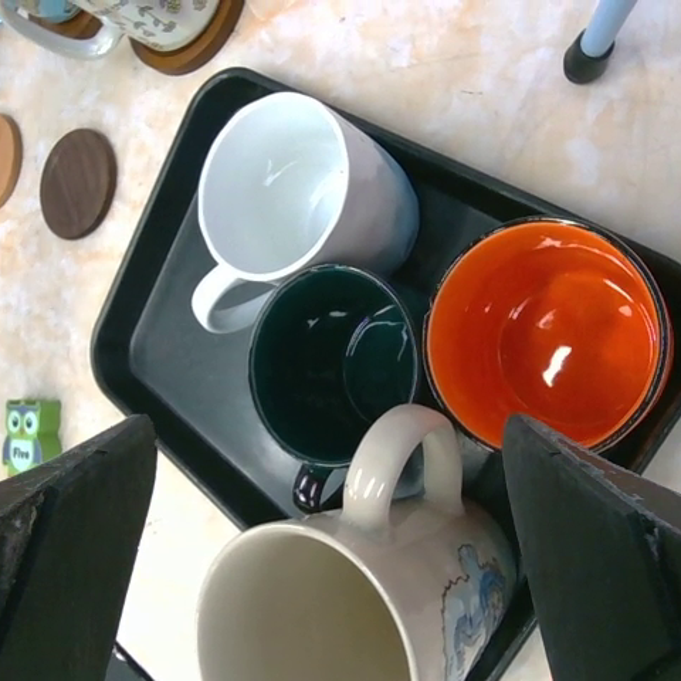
- Approaching the white cup at (305, 190) to sweep it apart from the orange cup at (546, 344): come at it from the right or left, in camera terms?
- Right
- To approach the dark green cup at (338, 348) from the side away from the orange cup at (546, 344), do I come in from the right or left, in the camera view?
- Left
- With pixel rows counted downward from the top edge, which has the larger row number, the orange cup at (546, 344) or the white cup at (305, 190)?
- The orange cup
- With col = 1 - int(2 * x / width), which index would the black tray at (170, 369) get, column 1 or column 0?
- Column 1
